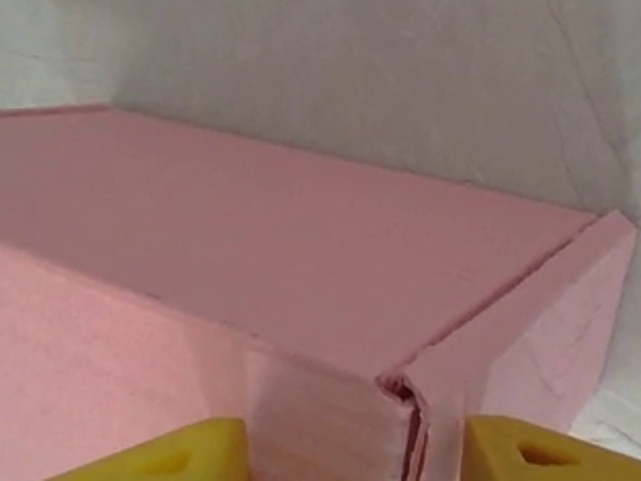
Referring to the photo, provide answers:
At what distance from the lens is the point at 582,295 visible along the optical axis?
0.451 ft

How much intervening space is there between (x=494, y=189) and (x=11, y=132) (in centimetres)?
11.2

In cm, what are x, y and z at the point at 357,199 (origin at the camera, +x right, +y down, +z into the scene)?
(0.7, -0.8, 16.1)

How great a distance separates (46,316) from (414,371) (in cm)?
5.3

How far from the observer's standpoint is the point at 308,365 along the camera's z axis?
0.294 feet

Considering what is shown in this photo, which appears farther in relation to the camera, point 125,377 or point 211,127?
point 211,127

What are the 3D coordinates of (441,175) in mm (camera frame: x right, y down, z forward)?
(29, -16, 190)

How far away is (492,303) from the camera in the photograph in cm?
11.4

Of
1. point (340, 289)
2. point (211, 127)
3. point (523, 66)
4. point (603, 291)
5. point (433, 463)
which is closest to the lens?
point (433, 463)

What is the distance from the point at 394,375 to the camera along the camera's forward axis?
8.8cm

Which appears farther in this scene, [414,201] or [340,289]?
[414,201]

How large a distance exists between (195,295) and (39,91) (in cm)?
18.2

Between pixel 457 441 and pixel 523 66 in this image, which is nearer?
pixel 457 441

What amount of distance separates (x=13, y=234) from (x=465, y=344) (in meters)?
0.067

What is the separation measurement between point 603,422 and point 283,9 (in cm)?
12.6

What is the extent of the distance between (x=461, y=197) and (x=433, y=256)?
4.6 cm

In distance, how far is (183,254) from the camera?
0.118 metres

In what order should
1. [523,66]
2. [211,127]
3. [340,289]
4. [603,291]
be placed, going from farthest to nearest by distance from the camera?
[211,127]
[523,66]
[603,291]
[340,289]

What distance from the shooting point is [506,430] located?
0.283ft

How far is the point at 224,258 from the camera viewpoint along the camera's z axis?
0.387 feet

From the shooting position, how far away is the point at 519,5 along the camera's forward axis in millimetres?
174

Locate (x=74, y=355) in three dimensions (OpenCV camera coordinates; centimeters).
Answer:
(-3.3, 1.5, 11.0)

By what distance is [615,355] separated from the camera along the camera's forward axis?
0.174 metres
